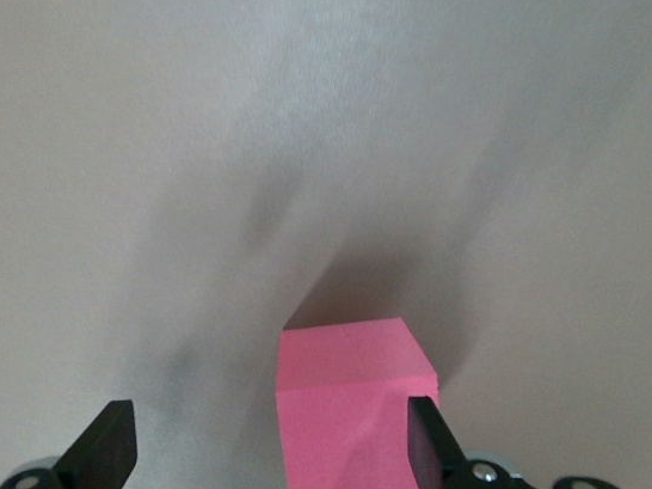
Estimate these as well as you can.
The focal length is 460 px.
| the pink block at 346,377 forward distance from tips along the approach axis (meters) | 0.013 |
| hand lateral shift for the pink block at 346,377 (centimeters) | 2.7 right |
